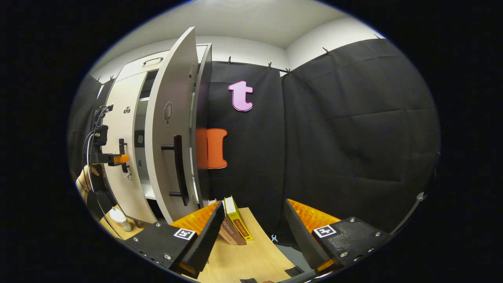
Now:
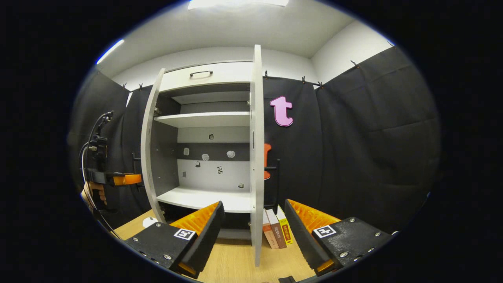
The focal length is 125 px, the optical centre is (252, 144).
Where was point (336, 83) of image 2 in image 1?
[304, 69]
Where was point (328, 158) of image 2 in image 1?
[292, 146]
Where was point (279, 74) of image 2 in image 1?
[244, 60]
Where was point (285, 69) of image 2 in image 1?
[253, 57]
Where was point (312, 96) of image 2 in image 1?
[276, 81]
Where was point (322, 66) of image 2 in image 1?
[295, 55]
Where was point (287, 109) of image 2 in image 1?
[247, 94]
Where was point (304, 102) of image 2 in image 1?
[267, 87]
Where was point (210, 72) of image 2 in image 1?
[160, 58]
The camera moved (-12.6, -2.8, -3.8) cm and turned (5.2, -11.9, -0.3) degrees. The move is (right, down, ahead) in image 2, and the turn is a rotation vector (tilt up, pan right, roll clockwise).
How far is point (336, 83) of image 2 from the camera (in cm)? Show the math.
Same point in image 1: (304, 69)
Lens distortion: too large to triangulate
Depth ~ 71.6 cm
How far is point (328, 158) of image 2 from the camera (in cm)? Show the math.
Same point in image 1: (292, 146)
Lens distortion: too large to triangulate
Depth ~ 86.5 cm
